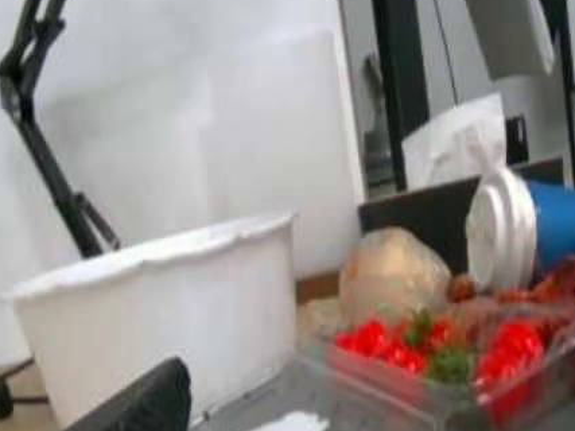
Depth to the surface at x=533, y=280, please. I need it in m. Tell me briefly.
Estimated at 0.488 m.

Is the gap between the camera and the surface at x=70, y=214 smaller than 0.94 m? Yes or no?
yes

What depth does the camera see the surface at x=116, y=178 at (m)? Tell me briefly.
0.831 m or so.

